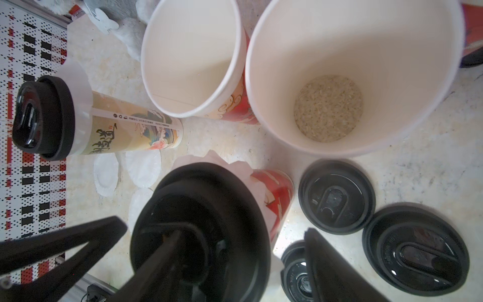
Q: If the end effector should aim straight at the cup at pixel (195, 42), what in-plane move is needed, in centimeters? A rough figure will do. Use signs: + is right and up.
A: [-5, +10]
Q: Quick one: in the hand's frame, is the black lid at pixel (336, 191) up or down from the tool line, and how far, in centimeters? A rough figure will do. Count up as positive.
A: -5
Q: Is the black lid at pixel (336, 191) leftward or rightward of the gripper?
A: right
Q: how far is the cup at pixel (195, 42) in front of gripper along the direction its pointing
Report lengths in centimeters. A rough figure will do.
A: 12
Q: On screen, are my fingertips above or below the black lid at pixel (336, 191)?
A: below
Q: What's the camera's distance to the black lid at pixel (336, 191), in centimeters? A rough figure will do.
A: 21
